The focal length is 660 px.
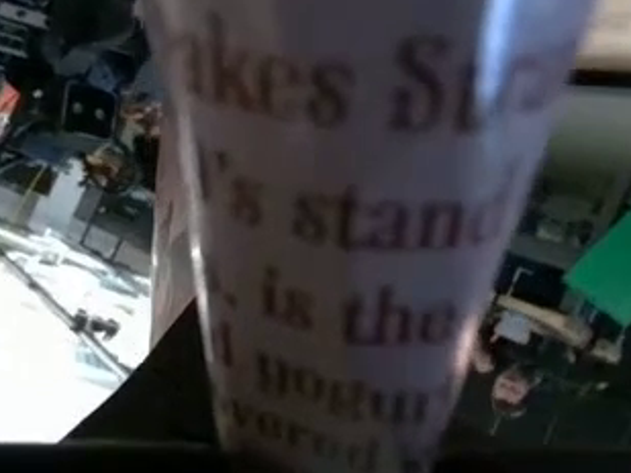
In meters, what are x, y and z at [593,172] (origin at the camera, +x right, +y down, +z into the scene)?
(1.432, -0.348, 3.799)

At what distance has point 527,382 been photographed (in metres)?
3.90

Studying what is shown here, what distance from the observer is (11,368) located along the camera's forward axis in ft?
14.64

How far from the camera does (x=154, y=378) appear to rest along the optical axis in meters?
0.07

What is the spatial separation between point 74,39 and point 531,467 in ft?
1.57

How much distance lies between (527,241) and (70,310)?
122.28 inches

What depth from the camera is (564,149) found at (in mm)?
3645

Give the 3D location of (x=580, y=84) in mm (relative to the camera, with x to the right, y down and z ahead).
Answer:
(247, -146, 676)

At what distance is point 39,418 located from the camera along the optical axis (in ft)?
14.22

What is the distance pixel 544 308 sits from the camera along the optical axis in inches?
142.56

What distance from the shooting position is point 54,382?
4.57 m

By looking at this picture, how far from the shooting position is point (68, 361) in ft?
15.66

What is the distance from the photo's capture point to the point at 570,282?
3.31 m

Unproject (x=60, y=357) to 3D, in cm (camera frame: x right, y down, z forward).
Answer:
(-190.4, 91.8, 474.5)

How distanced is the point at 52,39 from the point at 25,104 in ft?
0.29
